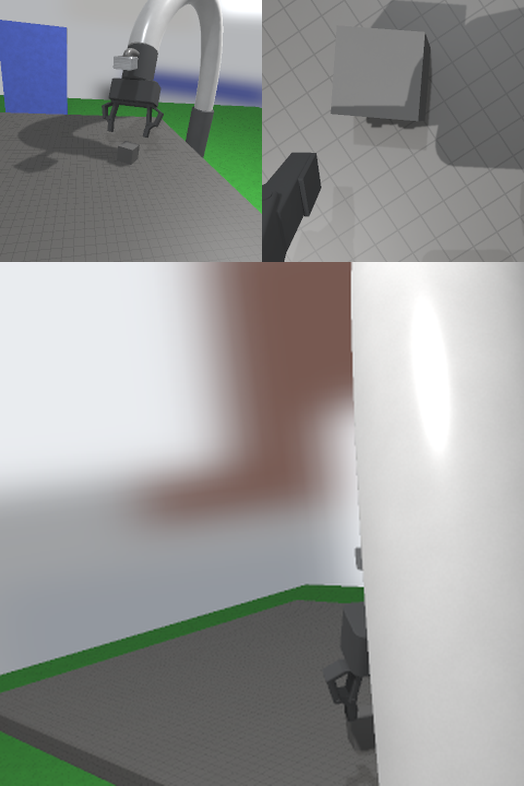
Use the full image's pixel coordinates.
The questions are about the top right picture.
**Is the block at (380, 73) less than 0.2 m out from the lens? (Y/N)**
Y

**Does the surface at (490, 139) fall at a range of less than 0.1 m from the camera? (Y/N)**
N

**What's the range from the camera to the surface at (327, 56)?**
0.190 m

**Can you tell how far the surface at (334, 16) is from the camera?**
0.189 m

